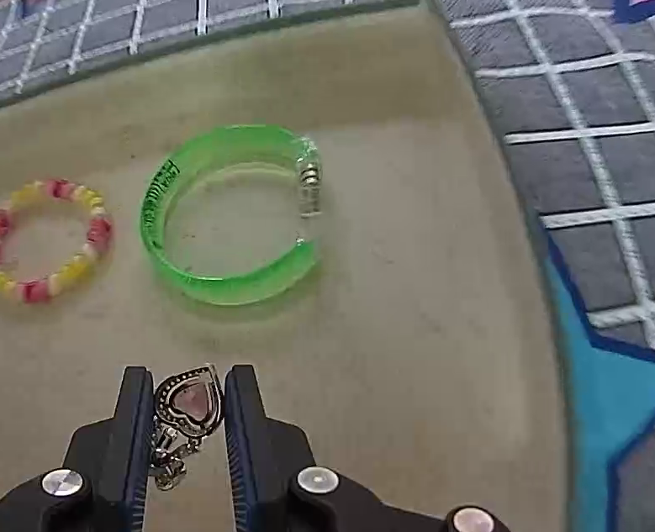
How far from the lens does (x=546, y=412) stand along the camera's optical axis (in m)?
0.139

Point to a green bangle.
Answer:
(233,219)

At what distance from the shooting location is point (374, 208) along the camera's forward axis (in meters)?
0.191

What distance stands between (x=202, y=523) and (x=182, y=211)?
119 millimetres

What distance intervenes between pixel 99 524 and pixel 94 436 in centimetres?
2.4

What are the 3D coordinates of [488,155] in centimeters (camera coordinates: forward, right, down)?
(17.6, 5.9, -3.8)

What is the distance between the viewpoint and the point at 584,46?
21.7 centimetres

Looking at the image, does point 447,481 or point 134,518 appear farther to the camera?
point 447,481

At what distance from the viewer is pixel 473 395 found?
157mm

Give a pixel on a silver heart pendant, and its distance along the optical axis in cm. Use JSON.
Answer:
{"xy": [191, 406], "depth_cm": 11.9}

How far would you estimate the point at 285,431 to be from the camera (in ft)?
0.318

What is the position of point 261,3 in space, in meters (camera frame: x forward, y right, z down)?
(0.265, -0.030, -0.148)

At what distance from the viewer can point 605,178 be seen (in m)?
0.186

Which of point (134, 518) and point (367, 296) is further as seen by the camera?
point (367, 296)

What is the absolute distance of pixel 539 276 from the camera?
14.2 centimetres

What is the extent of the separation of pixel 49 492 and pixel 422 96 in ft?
0.656

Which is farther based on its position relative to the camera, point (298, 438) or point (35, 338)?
point (35, 338)

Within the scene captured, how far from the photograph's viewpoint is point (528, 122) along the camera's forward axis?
0.665ft

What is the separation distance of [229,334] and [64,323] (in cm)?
7.0
